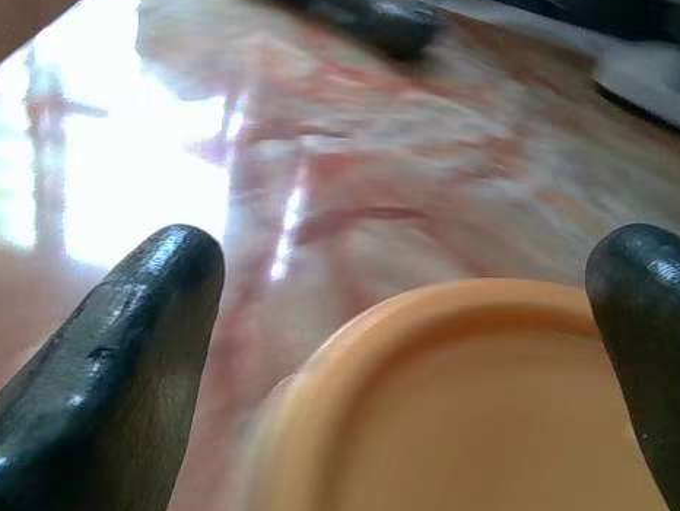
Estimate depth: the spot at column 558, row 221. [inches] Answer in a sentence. Measured from the camera, the spot at column 558, row 221 is 14.2 in away.
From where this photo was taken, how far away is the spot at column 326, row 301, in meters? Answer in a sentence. The distance between the lens and the spot at column 326, row 301 is 0.232 m.
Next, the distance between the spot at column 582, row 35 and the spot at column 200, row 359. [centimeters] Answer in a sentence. Measured point to point, the spot at column 582, row 35 and the spot at column 200, row 359 are 87.6 cm apart.
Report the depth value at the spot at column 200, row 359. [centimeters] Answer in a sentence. From the lens, the spot at column 200, row 359 is about 9.3 cm away.
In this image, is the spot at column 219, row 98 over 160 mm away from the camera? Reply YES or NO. YES.
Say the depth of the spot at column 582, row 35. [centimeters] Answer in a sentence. The spot at column 582, row 35 sits 81.7 cm from the camera.
